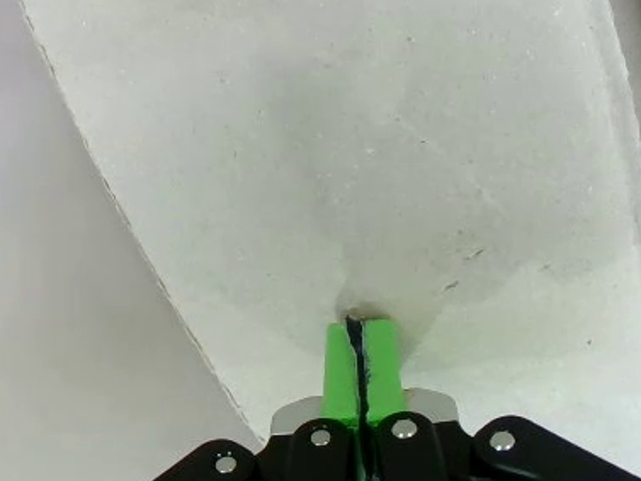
Straight-line distance, the spot at (303, 298) to the spot at (424, 432)? (Unit: centimeters)
4.9 centimetres
Straight-line distance, the spot at (497, 480) to the spot at (107, 347)? (Unit: centimeters)
21.7 centimetres
Straight-line distance, the spot at (279, 126) to the spot at (602, 21)? (Unit: centimeters)
6.9 centimetres
Work out which of the spot at (279, 126) and the spot at (424, 432) is closer to the camera.
the spot at (424, 432)
Which one is closer to the lens, the spot at (107, 347) or the spot at (638, 381), in this image?
the spot at (638, 381)
How far into the scene is the spot at (602, 21), counting from the camera? (Unit: centimeters)
10.8 centimetres
Figure out whether the spot at (303, 298) or the spot at (497, 480) is nearer the camera.
the spot at (497, 480)
